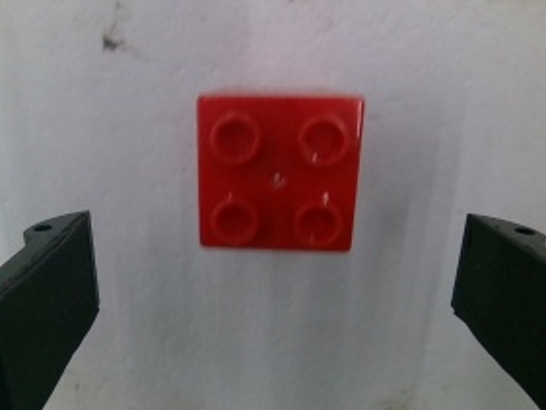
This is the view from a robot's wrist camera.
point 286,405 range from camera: 144 mm
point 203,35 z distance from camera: 113 mm
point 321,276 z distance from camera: 132 mm
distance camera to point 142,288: 132 mm
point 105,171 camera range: 122 mm
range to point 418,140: 122 mm
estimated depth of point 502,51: 117 mm
